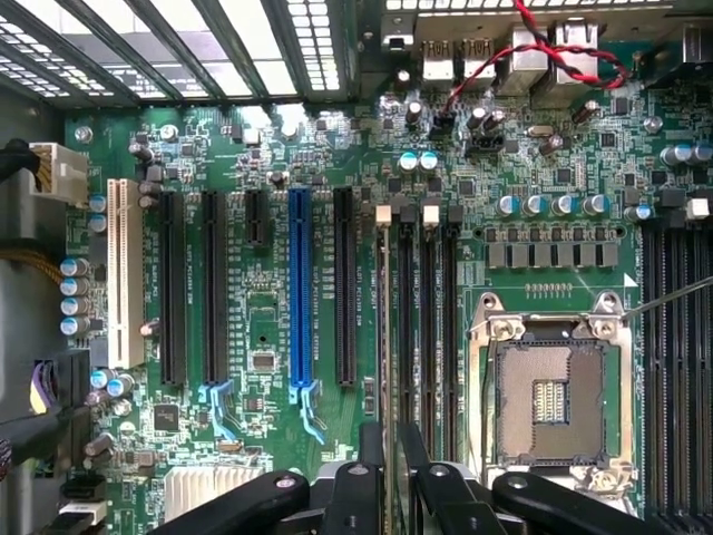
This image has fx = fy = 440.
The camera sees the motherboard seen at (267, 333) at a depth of 21.0 centimeters.
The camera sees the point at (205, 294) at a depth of 20.7 centimeters.
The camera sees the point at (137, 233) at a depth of 20.4 centimeters.
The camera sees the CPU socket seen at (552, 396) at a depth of 20.4 centimeters.
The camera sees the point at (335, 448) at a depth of 20.8 centimeters.
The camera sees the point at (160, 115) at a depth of 21.1 centimeters.
